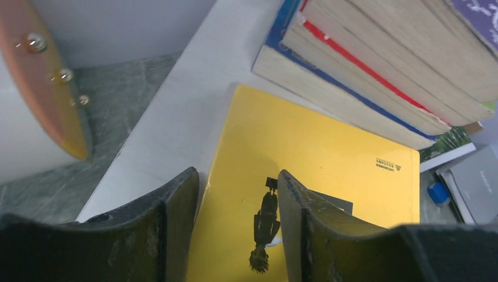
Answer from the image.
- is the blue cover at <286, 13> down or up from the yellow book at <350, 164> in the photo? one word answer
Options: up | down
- up
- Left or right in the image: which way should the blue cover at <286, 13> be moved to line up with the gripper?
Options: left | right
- left
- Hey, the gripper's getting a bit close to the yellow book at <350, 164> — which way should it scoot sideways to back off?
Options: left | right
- left
